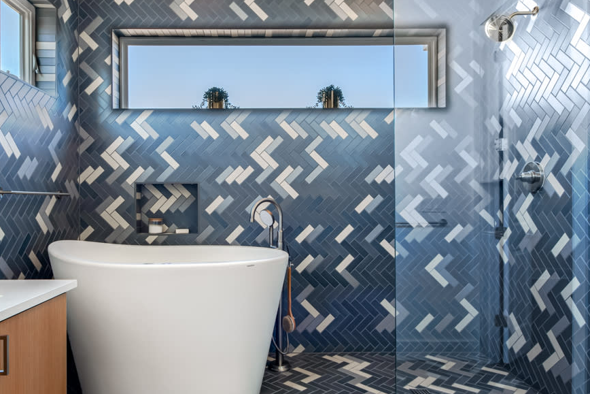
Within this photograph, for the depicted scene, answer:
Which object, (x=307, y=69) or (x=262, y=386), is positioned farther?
(x=307, y=69)

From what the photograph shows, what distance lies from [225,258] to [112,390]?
1110 millimetres

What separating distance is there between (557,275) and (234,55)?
2413mm

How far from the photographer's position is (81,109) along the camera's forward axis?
11.1ft

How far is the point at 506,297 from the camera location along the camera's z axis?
2.31 m

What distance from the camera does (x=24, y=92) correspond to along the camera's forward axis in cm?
264

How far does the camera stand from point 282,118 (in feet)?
11.3

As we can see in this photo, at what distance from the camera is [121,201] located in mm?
3375

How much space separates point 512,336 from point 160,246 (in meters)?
2.11

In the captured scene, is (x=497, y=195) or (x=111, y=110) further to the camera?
(x=111, y=110)

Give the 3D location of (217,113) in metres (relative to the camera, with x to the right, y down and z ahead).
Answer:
(-0.53, -0.56, 3.44)

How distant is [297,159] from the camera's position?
11.3 ft

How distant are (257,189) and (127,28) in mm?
1381

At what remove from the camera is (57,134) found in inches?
119

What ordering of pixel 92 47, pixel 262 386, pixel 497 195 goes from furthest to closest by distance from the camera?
pixel 92 47 > pixel 262 386 > pixel 497 195

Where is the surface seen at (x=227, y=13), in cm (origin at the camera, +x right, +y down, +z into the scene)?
(-45, -121, 340)

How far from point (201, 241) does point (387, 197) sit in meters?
1.29

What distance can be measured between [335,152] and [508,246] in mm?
1443

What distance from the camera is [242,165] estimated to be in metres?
3.43

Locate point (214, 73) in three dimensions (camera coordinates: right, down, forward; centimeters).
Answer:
(-57, -86, 355)

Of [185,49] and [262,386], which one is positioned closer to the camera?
[262,386]

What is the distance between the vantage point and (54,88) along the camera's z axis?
3.03 metres

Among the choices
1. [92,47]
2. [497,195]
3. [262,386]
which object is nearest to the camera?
[497,195]
